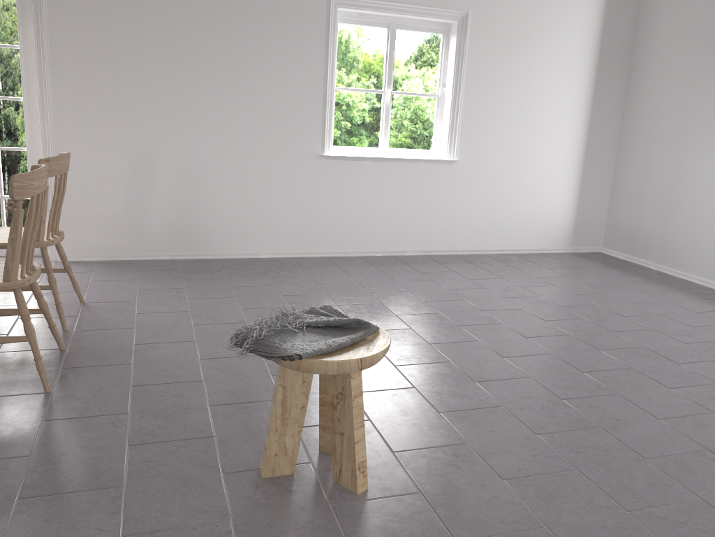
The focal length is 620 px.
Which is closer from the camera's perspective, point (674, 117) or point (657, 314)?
point (657, 314)

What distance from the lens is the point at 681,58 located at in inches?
206

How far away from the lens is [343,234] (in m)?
5.31

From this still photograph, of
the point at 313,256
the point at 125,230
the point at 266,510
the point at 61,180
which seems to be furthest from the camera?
the point at 313,256

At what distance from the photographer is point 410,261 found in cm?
530

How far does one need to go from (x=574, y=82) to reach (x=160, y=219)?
12.6ft

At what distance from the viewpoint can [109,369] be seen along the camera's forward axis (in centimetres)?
281

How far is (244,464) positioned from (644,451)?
1.50 metres

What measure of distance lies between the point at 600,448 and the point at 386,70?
3824mm

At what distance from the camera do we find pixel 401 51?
5.30 m

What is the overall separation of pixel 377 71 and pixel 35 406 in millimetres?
3881

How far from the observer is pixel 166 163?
473 centimetres

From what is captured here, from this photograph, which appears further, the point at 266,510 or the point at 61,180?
the point at 61,180

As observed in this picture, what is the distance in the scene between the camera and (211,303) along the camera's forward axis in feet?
12.7

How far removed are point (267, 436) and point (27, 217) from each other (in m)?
1.56

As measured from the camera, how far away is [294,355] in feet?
5.89

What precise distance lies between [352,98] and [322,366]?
3864 millimetres

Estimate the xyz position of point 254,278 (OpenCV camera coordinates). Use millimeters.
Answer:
(-745, 73, 4481)

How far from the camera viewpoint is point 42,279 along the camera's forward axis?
13.7 ft

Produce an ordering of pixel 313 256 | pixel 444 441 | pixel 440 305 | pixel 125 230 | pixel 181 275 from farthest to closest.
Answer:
pixel 313 256 → pixel 125 230 → pixel 181 275 → pixel 440 305 → pixel 444 441

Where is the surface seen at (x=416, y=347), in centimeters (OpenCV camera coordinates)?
(31, 42, 330)

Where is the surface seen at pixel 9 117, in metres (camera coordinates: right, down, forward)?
(-2.54, -1.10, 4.52)

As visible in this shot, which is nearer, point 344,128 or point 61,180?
point 61,180
